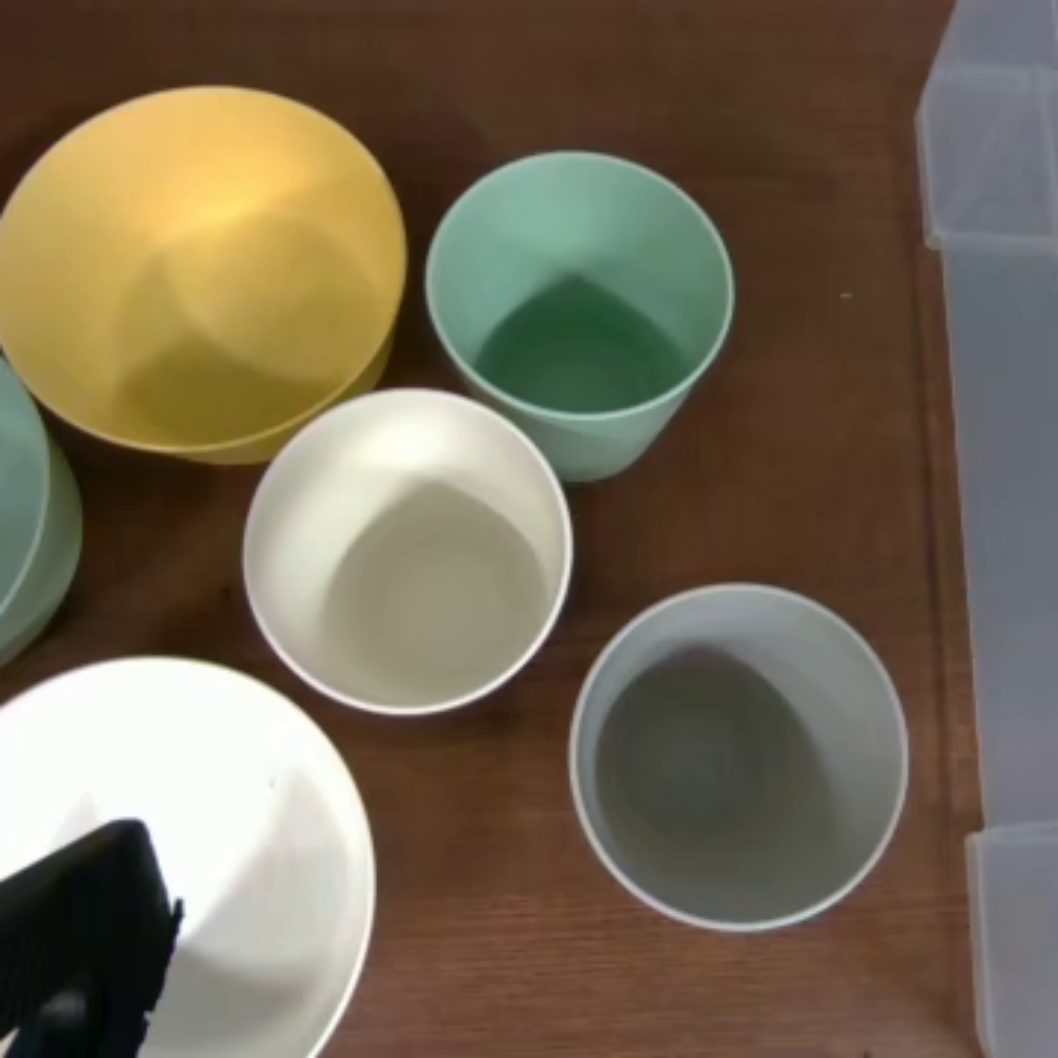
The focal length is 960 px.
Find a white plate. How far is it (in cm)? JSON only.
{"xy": [154, 739], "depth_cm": 26.8}
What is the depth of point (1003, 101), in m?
0.27
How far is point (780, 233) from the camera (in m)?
0.35
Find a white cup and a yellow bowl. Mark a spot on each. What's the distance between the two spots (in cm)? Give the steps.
White cup: at (409, 515), depth ≈ 29.2 cm
Yellow bowl: at (201, 239), depth ≈ 32.8 cm
Gap across the image ≈ 12.6 cm
Depth gap = 32.8 - 29.2 = 3.6 cm
Total distance = √(gap across the image² + depth gap²) = √(12.6² + 3.6²) = 13.1 cm
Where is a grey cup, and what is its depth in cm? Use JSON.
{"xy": [736, 733], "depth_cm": 29.2}
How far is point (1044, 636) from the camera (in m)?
0.26
